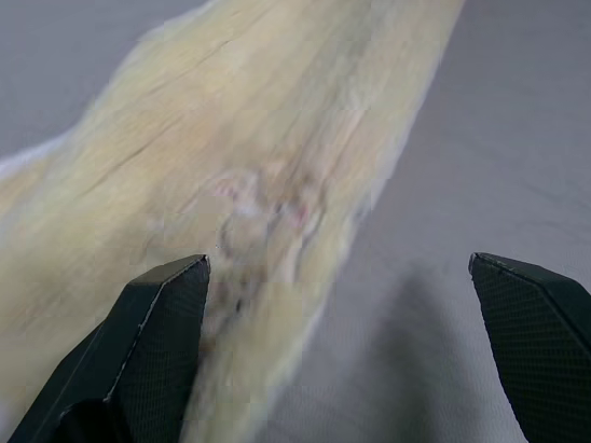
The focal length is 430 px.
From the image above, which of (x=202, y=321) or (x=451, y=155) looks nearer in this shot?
(x=202, y=321)

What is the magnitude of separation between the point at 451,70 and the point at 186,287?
5.76 inches

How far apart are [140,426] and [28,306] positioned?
0.183 feet

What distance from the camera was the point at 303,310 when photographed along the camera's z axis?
0.107m

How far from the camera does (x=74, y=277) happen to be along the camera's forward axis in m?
0.106

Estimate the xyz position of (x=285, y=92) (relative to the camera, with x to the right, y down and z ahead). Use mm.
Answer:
(-4, -49, 161)

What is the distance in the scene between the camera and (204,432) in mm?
86

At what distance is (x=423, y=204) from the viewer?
0.132 meters

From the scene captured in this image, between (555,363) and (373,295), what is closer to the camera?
(555,363)

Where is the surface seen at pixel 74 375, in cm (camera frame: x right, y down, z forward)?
(-3.2, 2.2, 6.0)

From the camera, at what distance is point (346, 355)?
0.103 meters

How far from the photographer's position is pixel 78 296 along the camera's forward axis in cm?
10.2

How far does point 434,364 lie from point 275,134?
0.282ft

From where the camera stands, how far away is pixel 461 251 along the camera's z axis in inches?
4.83

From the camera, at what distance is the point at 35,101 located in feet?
0.546

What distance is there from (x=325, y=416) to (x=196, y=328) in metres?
0.035

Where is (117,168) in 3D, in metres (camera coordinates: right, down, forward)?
(-0.055, -0.016, 0.132)

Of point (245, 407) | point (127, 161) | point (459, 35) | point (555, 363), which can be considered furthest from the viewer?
point (459, 35)

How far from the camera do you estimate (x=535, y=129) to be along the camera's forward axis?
0.157m

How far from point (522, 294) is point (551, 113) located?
0.375 feet

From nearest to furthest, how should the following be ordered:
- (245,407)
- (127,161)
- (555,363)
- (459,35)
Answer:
(555,363), (245,407), (127,161), (459,35)

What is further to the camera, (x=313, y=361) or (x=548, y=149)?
(x=548, y=149)

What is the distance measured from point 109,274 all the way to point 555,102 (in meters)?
0.172
